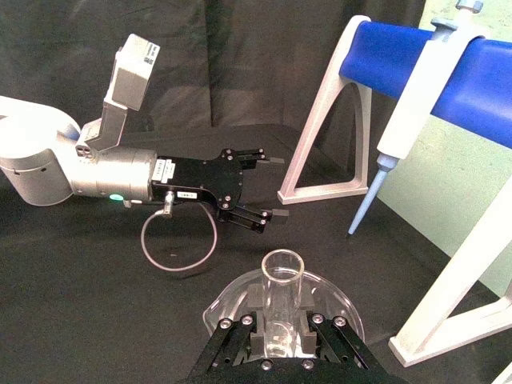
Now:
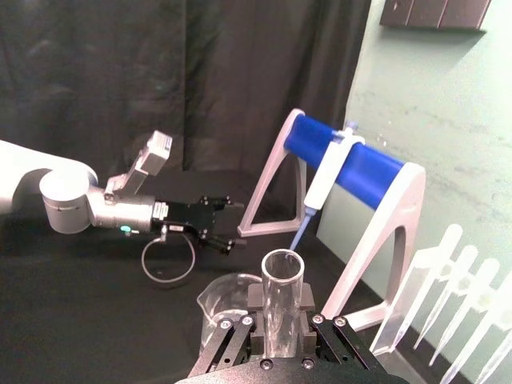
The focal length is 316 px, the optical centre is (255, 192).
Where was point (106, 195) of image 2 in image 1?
[78, 149]
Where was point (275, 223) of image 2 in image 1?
[327, 186]
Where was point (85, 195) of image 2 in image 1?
[50, 150]
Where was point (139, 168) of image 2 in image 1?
[111, 99]
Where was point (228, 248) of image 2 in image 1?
[262, 222]
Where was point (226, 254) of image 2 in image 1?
[259, 229]
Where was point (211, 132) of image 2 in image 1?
[243, 77]
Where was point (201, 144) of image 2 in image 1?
[231, 94]
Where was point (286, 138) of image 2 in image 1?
[344, 59]
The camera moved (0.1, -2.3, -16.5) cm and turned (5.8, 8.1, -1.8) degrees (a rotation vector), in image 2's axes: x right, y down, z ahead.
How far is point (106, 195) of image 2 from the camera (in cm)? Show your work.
Match in image 1: (78, 149)
Lens distortion: small
Corrected for the turn = (78, 149) rotated by (-5.8, -8.1, 1.8) degrees = (17, 172)
Parallax in x = 17 - 106 = -89 px
Pixels from centre = 17 - 255 = -238 px
Depth = (focal length * move right - pixels from centre * move ahead) / parallax = (316 * 0.1 - (-238) * (-16.5)) / (-89) = (31.6 - 3927) / (-89) = -3895.4 / (-89) = 43.8 cm
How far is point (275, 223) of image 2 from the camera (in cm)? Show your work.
Match in image 1: (327, 186)
Lens distortion: small
Corrected for the turn = (327, 186) rotated by (-5.8, -8.1, 1.8) degrees = (281, 219)
Parallax in x = 281 - 275 = 6 px, too small to triangulate
Depth by eye ≈ 72.3 cm
